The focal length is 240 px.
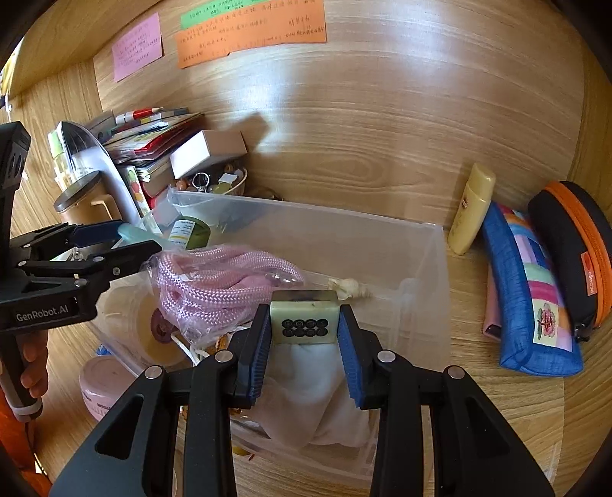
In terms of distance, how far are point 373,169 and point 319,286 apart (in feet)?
0.487

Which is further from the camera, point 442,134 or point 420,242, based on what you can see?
point 442,134

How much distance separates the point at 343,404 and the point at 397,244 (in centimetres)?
11.9

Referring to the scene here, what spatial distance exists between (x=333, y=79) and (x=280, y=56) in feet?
0.217

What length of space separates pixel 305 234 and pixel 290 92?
167 millimetres

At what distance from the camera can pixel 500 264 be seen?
153mm

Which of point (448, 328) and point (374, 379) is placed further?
point (448, 328)

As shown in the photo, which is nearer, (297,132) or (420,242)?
(420,242)

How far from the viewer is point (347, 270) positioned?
0.685 feet

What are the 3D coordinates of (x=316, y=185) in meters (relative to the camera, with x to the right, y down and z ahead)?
(0.017, -0.087, 0.290)

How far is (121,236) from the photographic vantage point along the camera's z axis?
0.156 metres

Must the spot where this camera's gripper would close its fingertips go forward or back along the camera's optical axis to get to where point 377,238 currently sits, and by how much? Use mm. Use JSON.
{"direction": "forward", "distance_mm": 44}

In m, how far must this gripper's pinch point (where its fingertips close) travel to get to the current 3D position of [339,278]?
0.096

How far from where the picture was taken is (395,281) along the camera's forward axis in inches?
7.71

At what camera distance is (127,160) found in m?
0.221

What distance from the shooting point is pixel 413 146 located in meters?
0.217

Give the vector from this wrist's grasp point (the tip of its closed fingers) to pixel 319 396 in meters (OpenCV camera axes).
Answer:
(0.007, 0.031, -0.032)

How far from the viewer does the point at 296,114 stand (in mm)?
237

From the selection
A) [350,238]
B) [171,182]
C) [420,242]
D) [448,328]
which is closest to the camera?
[448,328]

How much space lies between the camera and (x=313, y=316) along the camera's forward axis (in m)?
0.111

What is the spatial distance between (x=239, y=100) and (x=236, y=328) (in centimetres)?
26.3

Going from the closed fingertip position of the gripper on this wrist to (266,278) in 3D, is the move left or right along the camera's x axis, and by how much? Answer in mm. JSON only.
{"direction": "left", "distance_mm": 27}

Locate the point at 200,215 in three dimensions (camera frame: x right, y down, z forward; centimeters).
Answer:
(-10.8, -4.0, 23.1)

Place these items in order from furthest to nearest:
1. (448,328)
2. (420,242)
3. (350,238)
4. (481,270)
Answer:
(481,270) → (350,238) → (420,242) → (448,328)

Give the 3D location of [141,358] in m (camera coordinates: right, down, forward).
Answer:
(-0.106, 0.069, 0.118)

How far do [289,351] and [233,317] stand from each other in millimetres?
39

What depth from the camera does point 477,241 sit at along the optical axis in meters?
0.243
